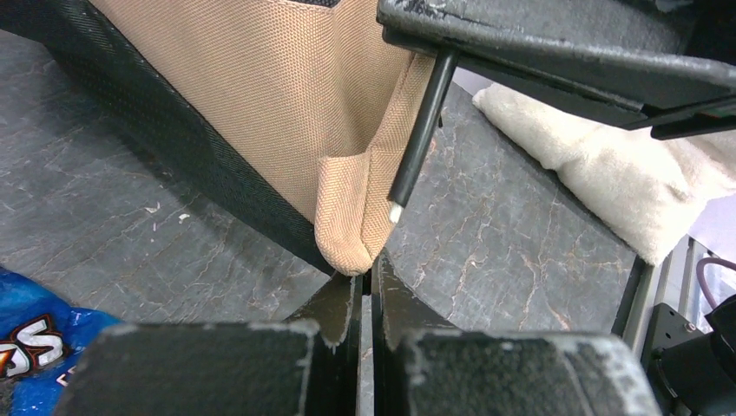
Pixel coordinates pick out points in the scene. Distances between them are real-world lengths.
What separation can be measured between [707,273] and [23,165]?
0.795 metres

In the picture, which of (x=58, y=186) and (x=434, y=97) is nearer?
(x=434, y=97)

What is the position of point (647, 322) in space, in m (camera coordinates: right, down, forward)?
(0.308, 0.129, 0.418)

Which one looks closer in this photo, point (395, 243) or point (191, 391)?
point (191, 391)

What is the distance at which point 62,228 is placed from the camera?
0.896ft

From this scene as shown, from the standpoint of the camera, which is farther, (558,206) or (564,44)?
(558,206)

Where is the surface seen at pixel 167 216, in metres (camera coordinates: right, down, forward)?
(-0.170, 0.006, 0.308)

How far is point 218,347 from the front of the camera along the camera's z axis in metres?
0.032

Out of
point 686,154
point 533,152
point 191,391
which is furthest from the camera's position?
point 533,152

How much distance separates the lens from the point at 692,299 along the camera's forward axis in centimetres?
47.3

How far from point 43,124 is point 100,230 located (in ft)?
0.419

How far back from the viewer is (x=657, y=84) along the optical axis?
0.083m

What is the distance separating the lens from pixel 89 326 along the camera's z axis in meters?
0.226

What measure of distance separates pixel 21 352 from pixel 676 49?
0.295 m

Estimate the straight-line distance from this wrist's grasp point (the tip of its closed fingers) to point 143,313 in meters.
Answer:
0.197

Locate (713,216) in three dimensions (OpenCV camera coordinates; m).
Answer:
(0.503, 0.011, 0.549)

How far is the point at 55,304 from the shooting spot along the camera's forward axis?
0.225 m

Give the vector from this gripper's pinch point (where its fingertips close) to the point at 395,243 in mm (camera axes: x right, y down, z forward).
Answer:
(23, 15, 221)

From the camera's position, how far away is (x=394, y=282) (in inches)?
4.10

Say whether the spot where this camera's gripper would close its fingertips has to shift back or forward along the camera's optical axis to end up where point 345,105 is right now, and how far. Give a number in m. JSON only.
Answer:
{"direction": "back", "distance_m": 0.026}

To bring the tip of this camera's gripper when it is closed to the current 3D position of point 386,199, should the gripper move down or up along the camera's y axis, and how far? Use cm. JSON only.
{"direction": "up", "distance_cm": 2.1}

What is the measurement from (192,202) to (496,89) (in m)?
0.458

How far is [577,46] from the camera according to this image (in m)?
0.083

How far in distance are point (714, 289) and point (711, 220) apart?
11.1 centimetres

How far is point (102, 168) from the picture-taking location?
1.034ft

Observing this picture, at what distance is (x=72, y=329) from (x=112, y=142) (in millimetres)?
183

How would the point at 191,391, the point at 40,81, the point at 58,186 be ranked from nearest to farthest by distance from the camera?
the point at 191,391 < the point at 58,186 < the point at 40,81
